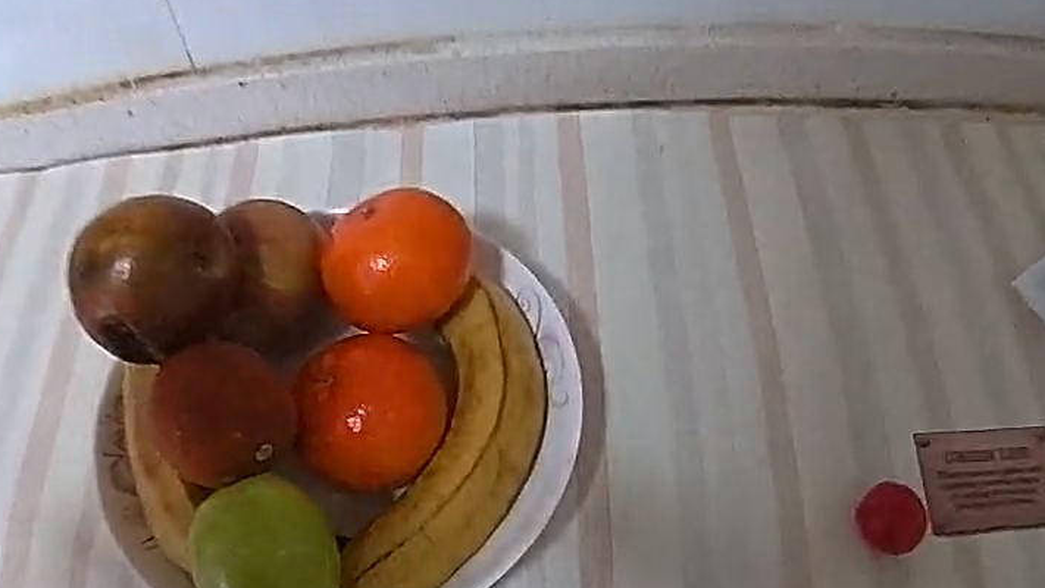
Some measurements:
From the camera's view, to reach the brown card, which way must the dark apple seen at column 152, row 277 travel horizontally? right
When the green apple seen at column 268, row 560 is moved to the brownish fruit seen at column 227, row 427, is the motion up or down in the image? up
Where the brown card is the reference, is the green apple seen at column 268, row 560 right or left of it in the photo? left
Moving the dark apple seen at column 152, row 277 toward the brownish fruit seen at column 227, row 427: up or down, as seen in the picture? down
Which direction, right or left, would a robot push the white plate seen at column 568, row 410 to get it to the brown card? right
